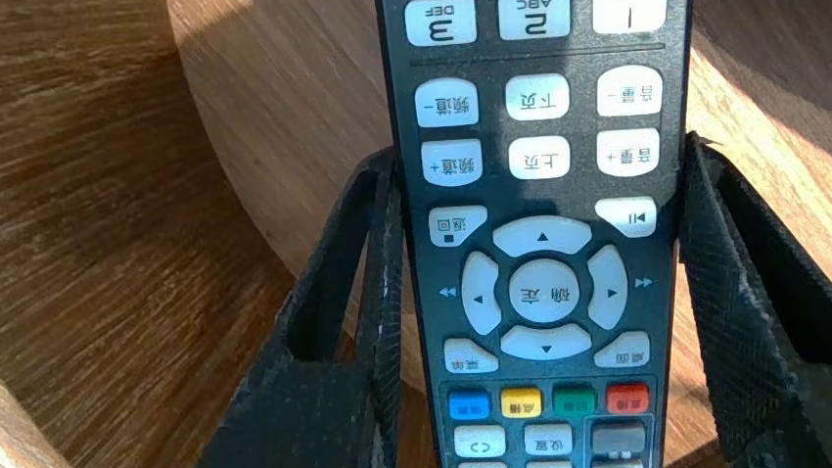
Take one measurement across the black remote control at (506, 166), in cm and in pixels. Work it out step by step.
Physical size ≈ 4.1 cm
Edges: (402, 166), (679, 166)
Apparent size = 679 - 402 = 277 px
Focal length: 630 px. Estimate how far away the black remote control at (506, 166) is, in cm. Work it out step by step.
Depth = focal length × physical size / apparent size = 630 × 4.1 / 277 = 9.3 cm
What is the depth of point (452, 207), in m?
0.098
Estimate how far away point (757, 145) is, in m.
0.177
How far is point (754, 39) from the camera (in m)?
0.168
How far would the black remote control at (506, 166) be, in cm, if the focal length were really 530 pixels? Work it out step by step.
Depth = focal length × physical size / apparent size = 530 × 4.1 / 277 = 7.8 cm
